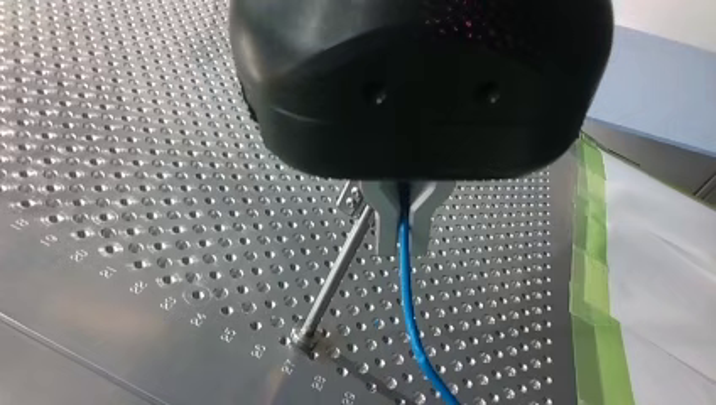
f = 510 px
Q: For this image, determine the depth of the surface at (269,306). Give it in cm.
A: 33 centimetres
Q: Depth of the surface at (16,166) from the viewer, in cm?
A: 34 centimetres
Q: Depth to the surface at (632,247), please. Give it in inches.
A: 23 inches
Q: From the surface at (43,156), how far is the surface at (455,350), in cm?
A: 31 centimetres
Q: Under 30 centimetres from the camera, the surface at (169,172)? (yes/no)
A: No
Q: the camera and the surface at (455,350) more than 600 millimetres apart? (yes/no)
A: No
